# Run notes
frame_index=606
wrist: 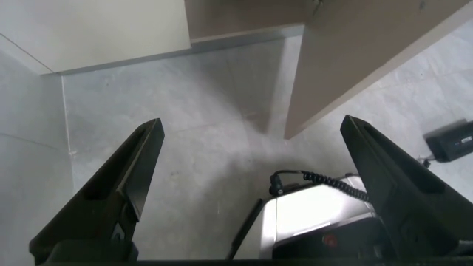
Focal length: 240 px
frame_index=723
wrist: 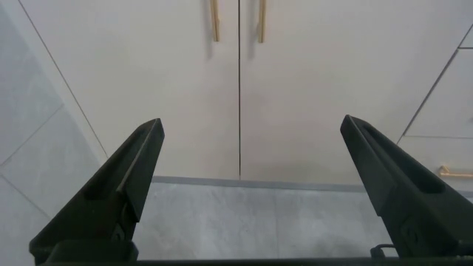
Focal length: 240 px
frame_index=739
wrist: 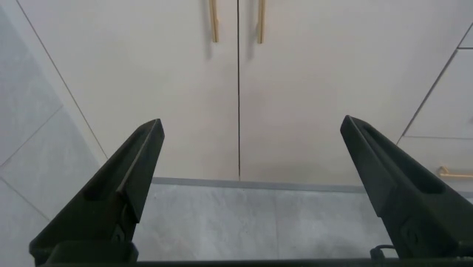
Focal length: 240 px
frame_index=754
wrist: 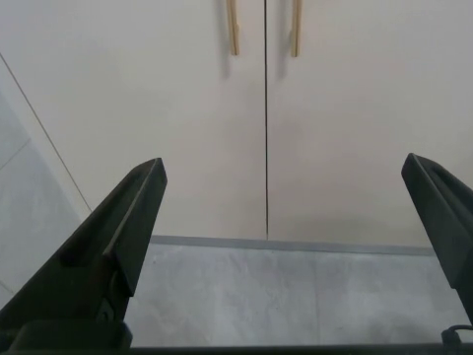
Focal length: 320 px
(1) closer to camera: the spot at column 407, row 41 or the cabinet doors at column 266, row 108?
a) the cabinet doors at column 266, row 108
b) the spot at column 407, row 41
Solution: b
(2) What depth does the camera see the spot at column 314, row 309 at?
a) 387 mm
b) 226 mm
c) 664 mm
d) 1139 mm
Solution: c
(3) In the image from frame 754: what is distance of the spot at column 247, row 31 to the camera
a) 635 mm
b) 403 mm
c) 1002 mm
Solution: b
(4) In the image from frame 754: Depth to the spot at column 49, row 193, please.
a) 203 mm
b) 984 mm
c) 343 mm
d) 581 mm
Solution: d
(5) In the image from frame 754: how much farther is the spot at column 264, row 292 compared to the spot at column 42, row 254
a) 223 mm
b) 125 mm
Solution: b
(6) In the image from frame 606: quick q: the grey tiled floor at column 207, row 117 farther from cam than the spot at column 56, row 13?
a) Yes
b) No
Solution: a
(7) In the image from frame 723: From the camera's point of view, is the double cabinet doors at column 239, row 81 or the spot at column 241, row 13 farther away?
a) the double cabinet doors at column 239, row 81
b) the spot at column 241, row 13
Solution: a
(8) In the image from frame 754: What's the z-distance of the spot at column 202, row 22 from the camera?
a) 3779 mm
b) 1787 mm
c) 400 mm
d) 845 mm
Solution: c
